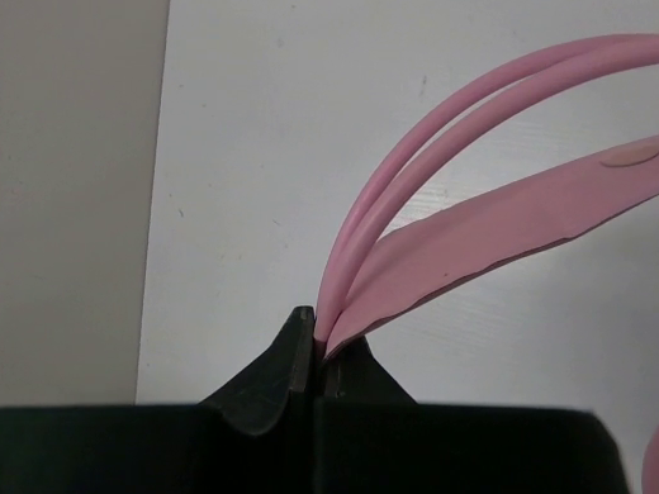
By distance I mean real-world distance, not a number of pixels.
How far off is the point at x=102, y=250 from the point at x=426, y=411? 54.8 centimeters
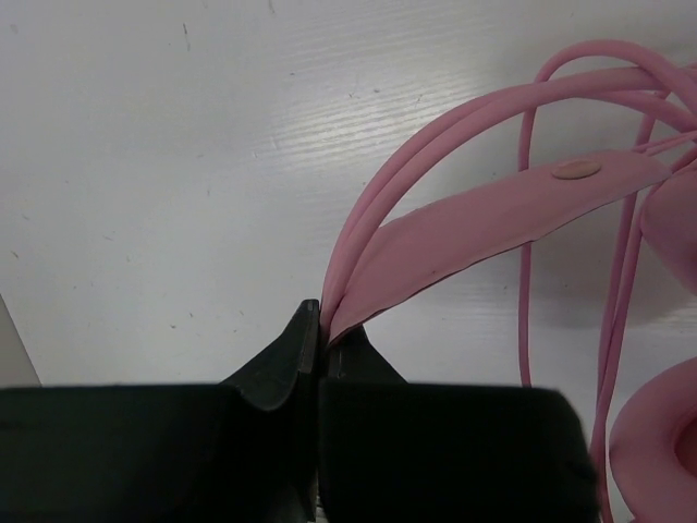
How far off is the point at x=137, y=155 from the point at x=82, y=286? 15.2 centimeters
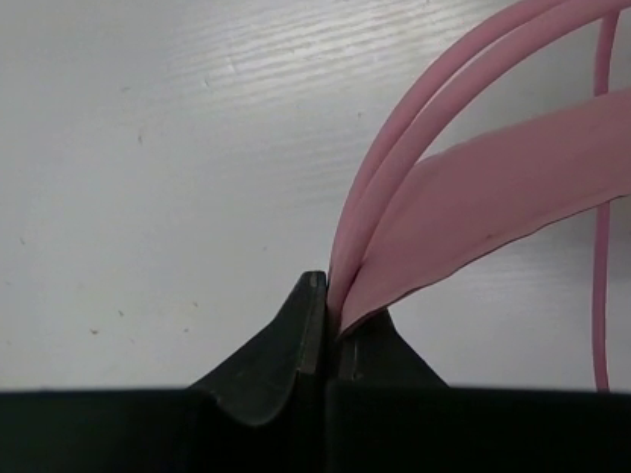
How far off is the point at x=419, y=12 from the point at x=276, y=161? 10.0 centimeters
